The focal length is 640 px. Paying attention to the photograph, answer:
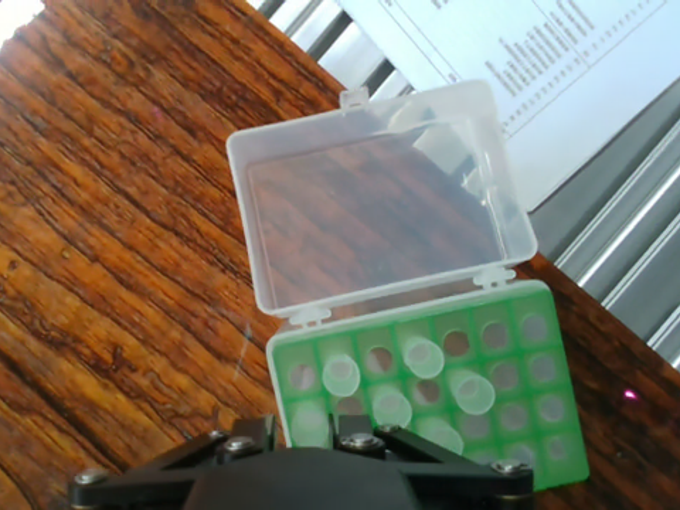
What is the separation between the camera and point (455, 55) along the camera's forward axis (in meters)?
0.405

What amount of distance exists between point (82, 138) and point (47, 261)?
0.265 ft

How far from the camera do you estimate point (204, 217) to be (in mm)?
402

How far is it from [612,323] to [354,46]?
24.1 centimetres

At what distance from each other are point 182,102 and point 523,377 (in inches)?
10.28

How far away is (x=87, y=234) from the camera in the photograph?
39.8 centimetres

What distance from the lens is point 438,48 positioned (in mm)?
405

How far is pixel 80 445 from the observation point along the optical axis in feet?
1.318

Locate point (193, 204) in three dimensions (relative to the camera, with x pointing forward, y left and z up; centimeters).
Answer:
(40.1, 9.3, 3.2)

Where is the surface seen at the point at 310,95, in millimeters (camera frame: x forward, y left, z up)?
(402, 18, 101)

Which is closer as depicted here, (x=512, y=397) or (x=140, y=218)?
(x=512, y=397)

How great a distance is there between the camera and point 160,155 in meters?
0.399

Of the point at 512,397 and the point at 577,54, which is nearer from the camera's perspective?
the point at 512,397

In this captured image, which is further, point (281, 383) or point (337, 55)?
point (337, 55)

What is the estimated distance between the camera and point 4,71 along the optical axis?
0.392m

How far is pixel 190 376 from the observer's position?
0.404 meters

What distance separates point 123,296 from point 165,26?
0.564 ft

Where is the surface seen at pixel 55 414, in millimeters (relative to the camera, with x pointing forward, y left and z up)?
(400, 180, -101)

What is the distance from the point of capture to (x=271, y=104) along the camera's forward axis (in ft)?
1.317

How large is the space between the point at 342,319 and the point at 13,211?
0.780 ft

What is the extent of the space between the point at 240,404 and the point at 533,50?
290 mm
